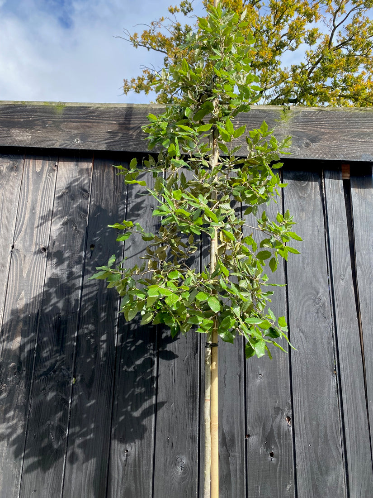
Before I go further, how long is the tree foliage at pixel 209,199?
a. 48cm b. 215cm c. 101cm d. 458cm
c
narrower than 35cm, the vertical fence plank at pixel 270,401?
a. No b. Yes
b
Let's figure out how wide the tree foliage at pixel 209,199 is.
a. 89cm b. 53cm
b
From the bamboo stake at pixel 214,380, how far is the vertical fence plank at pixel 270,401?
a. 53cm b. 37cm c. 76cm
b
